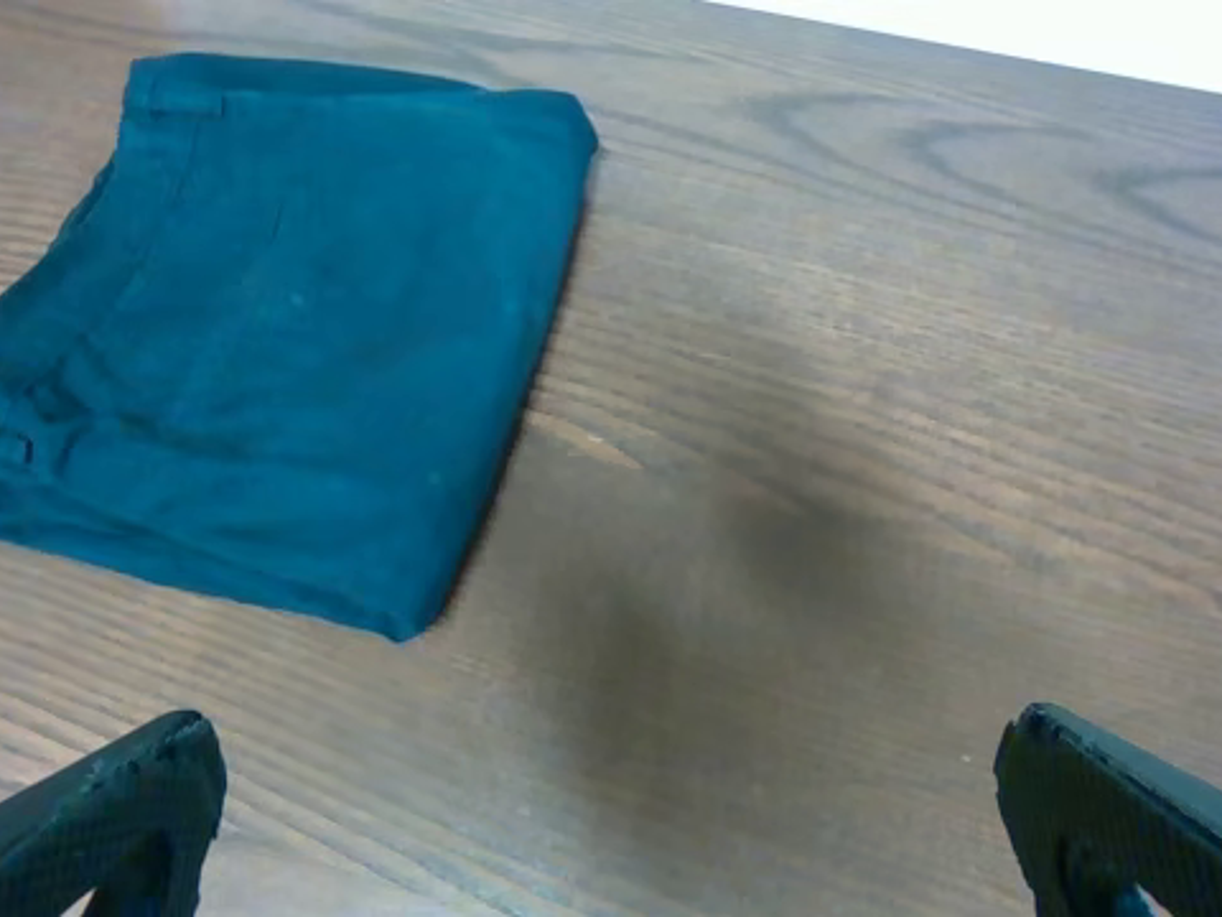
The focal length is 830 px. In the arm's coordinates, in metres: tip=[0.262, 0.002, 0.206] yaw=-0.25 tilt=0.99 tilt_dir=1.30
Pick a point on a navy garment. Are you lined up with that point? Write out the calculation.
Navy garment: at (215, 411)
Going straight down, the gripper lands at: (591, 883)
Gap right in the picture: about -0.157 m
Gap up in the picture: about 0.167 m
Picture right, in the arm's axes = (cos(yaw), sin(yaw)) = (cos(-0.25), sin(-0.25)) = (0.969, -0.247)
Picture up, in the arm's axes = (-sin(yaw), cos(yaw)) = (0.247, 0.969)
Move = gap right * picture right + gap up * picture up = -0.157 * (0.969, -0.247) + 0.167 * (0.247, 0.969) = (-0.111, 0.201) m
New position = tip + move = (0.262, 0.002) + (-0.111, 0.201) = (0.151, 0.203) m
Distance to move = sqrt((-0.111)^2 + 0.201^2) = 0.230 m
Lined up (within 0.02 m)? 0.230 >= 0.02, so no
